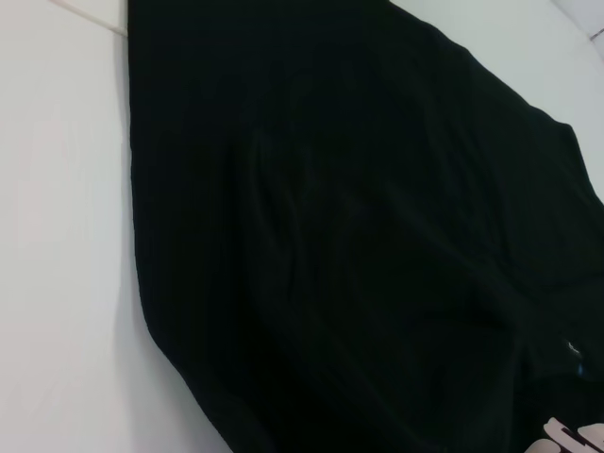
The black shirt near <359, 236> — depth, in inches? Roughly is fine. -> Roughly 12 in.
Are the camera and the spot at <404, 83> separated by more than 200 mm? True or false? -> True.
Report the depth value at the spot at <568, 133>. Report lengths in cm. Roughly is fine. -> Roughly 64 cm.
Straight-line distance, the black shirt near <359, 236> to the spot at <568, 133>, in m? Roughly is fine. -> Roughly 0.43 m.
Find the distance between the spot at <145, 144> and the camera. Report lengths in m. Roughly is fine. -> Roughly 0.25 m.
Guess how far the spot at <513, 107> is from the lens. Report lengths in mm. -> Roughly 570 mm.
